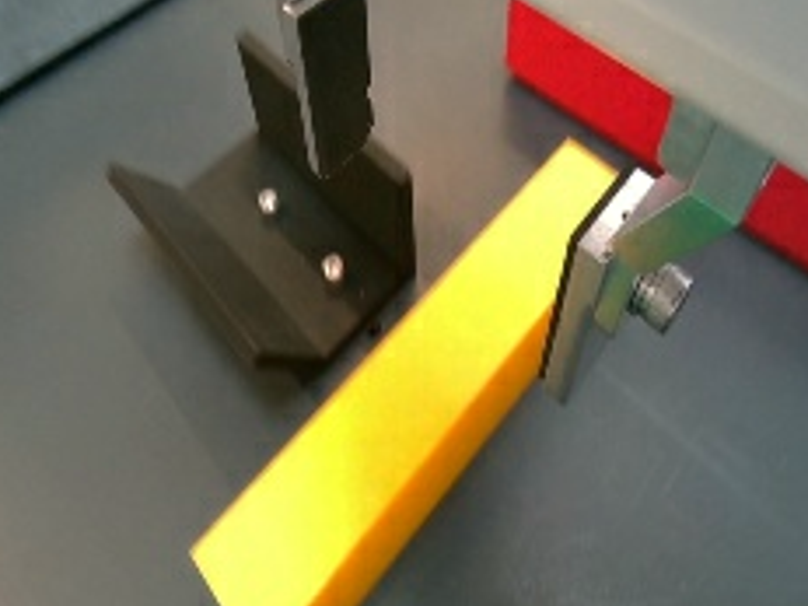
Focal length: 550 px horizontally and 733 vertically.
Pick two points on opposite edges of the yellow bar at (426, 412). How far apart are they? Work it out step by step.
Actual size ≈ 5.3 cm
Opposite edges: (363, 363), (477, 451)
Size in the image = √((477 − 363)² + (451 − 363)²) = 144 px
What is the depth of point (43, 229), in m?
0.294
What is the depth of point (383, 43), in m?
0.349
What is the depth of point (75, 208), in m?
0.300
